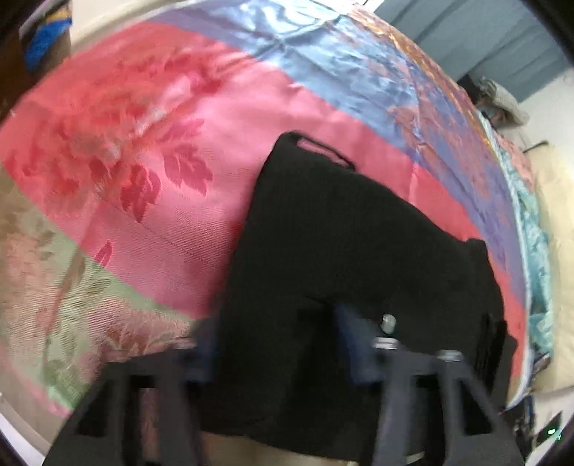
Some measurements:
<question>depth check: the pants at (x=345, y=255) vs the spot at (x=201, y=305), which is farther</question>
<answer>pants at (x=345, y=255)</answer>
<question>The spot at (x=379, y=80) vs the spot at (x=317, y=113): is the first one farther from the camera? (yes/no)</question>
<answer>yes</answer>
<question>Distance of the spot at (x=468, y=195) from the lens? Use cm. Just the number.</question>
<answer>29.9</answer>
<question>distance camera the spot at (x=399, y=280)
Use cm. Just the number.</question>
<answer>14.1</answer>
<question>depth of the spot at (x=95, y=177)
Use cm. Just the number.</question>
<answer>8.8</answer>
<question>Depth estimate for the spot at (x=133, y=167), please. Use cm. Just the number.</question>
<answer>10.4</answer>
<question>what is distance between the pants at (x=345, y=255) and the spot at (x=399, y=280)
Use cm. Just the number.</question>
<answer>4.8</answer>
